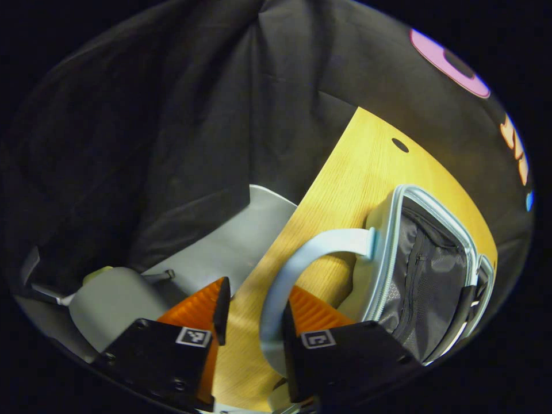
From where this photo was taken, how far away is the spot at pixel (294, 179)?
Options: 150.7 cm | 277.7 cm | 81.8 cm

81.8 cm

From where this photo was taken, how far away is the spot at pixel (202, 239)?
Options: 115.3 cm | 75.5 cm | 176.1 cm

75.5 cm

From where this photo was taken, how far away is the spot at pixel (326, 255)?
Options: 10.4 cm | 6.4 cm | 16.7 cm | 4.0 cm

16.7 cm

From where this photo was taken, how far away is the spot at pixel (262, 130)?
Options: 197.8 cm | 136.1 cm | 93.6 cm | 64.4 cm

64.4 cm

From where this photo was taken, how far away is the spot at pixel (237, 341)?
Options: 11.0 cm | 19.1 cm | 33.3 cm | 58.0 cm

11.0 cm

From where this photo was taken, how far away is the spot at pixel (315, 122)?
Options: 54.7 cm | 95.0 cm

54.7 cm

